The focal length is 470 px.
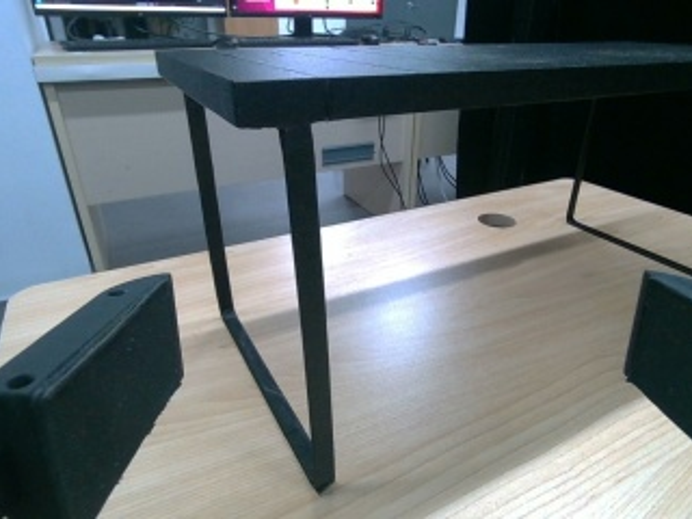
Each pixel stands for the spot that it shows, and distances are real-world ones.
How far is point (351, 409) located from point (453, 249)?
0.220 metres

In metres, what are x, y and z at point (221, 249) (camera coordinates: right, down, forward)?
(-0.080, -0.006, 0.304)

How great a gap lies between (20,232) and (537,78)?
1759 millimetres

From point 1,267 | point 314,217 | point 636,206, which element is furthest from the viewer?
point 1,267

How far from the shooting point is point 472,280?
37.1 centimetres

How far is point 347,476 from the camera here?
20.7cm

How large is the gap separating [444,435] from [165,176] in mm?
1617

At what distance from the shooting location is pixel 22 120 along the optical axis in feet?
4.620

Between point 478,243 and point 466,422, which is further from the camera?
point 478,243

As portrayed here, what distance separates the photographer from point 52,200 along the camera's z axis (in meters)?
1.532

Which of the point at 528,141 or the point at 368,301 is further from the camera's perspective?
the point at 528,141

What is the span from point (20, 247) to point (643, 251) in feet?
5.720

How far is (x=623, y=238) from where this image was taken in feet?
1.441

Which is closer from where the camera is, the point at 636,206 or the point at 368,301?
the point at 368,301

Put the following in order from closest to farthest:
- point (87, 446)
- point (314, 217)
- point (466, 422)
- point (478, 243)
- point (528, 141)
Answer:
point (87, 446), point (314, 217), point (466, 422), point (478, 243), point (528, 141)

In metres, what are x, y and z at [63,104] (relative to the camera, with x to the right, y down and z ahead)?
(-0.867, -0.476, 1.441)

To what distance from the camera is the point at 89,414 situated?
0.066m

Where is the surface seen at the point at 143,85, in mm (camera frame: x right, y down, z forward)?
(-647, -558, 1504)

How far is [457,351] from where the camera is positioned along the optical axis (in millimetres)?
289

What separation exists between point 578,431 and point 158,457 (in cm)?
20.2

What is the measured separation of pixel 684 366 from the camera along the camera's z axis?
0.277 ft

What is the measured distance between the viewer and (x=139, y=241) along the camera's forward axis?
80.74 inches

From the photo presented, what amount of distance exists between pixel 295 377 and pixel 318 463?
3.26 inches
